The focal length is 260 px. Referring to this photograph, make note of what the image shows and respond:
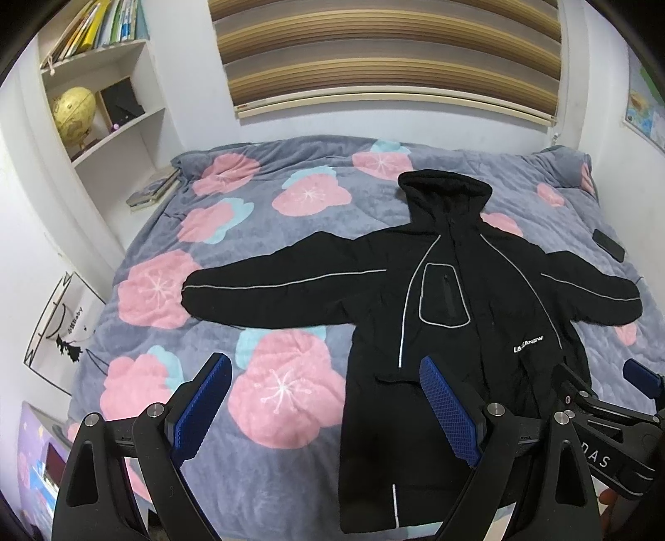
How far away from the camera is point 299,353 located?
45.4 centimetres

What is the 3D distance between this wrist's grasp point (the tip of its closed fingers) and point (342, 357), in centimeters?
32.8

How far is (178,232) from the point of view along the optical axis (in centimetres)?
72.4

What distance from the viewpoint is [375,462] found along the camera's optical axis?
12.08 inches

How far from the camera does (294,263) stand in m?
0.56

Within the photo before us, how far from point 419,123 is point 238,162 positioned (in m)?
0.74

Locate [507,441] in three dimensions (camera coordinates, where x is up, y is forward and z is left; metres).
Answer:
(-0.048, 0.052, -0.054)

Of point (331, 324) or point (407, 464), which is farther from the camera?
point (331, 324)

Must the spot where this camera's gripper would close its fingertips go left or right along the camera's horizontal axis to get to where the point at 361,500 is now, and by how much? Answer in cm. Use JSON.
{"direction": "right", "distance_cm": 5.0}

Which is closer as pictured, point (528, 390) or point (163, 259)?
point (528, 390)

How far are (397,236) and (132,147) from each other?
1.20 metres

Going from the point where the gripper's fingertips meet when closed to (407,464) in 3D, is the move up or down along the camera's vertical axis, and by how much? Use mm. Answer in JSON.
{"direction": "down", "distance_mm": 231}

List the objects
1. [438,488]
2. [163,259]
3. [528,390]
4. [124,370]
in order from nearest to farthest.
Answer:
[438,488]
[528,390]
[124,370]
[163,259]

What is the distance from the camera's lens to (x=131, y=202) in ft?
2.66

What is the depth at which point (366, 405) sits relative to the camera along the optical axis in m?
0.37

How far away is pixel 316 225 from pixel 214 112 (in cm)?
72.1

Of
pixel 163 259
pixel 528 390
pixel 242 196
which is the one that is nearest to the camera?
pixel 528 390

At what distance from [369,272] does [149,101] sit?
3.954 ft

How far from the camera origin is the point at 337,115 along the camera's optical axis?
33.03 inches

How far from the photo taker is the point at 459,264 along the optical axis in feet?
1.75

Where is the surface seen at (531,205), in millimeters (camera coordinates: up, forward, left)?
(267, 651, -708)

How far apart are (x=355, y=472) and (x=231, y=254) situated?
0.56 meters

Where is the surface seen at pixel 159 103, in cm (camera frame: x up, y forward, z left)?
(79.1, 74.2, 74.0)

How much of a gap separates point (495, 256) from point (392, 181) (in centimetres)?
41.9

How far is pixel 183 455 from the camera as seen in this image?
0.197 ft

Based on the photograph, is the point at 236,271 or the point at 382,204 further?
the point at 382,204

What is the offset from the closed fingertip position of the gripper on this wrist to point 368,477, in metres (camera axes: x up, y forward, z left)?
(-0.246, 0.161, -0.061)
